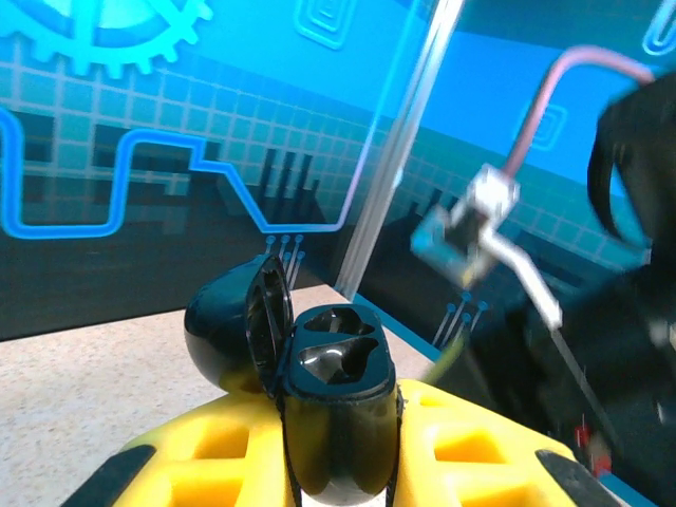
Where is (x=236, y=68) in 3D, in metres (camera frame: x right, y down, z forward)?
(-0.146, -0.264, 0.584)

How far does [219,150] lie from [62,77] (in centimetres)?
21.8

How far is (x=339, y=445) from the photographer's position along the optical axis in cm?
6.4

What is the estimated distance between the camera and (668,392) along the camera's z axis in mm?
171

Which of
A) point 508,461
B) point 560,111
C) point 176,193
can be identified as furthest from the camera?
point 560,111

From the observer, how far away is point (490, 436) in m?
0.065

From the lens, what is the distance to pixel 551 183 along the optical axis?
713mm

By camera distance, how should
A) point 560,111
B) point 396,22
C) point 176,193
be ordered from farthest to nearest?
point 396,22 > point 560,111 > point 176,193

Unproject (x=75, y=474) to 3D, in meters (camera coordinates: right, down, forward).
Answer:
(-0.258, 0.218, 0.400)

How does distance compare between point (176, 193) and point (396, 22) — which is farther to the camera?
point (396, 22)

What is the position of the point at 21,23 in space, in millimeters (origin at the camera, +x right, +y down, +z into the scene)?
(-316, -229, 408)

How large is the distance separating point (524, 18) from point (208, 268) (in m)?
0.714

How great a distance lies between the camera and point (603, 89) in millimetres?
655

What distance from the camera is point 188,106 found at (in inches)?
22.09

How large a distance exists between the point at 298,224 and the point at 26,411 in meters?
0.512

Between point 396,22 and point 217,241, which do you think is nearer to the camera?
point 217,241

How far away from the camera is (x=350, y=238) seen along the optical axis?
96.2cm

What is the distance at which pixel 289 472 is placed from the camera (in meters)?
0.069

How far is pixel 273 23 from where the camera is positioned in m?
0.593

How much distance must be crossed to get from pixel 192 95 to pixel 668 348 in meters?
0.575

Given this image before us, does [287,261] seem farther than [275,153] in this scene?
Yes

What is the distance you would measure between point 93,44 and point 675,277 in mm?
561

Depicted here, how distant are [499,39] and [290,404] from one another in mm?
865
